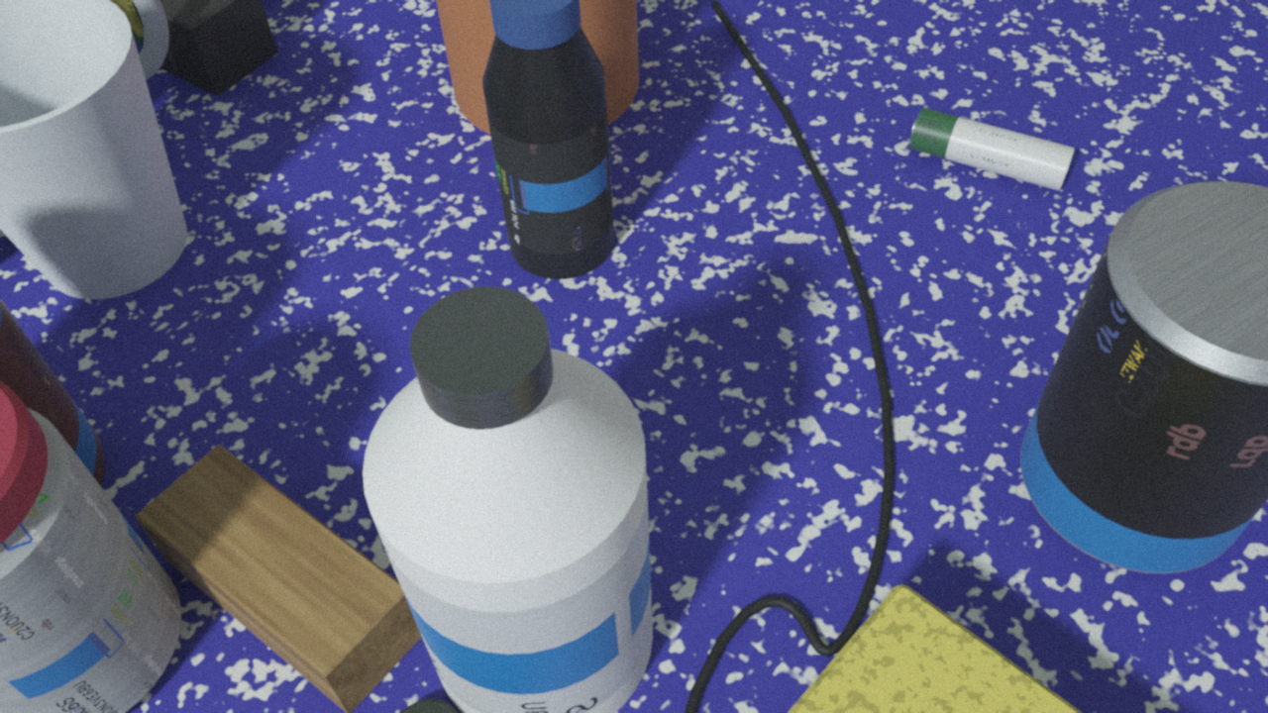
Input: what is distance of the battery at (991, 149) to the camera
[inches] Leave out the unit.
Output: 18.7
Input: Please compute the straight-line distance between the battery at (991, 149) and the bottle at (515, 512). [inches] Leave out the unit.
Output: 12.1
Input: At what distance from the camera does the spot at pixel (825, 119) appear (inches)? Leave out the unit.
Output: 20.2
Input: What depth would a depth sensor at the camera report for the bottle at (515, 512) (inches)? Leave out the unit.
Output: 10.1
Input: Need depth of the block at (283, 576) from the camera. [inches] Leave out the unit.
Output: 13.6
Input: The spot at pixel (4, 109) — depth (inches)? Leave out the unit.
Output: 17.5
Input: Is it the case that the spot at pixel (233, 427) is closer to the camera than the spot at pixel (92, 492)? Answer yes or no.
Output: no
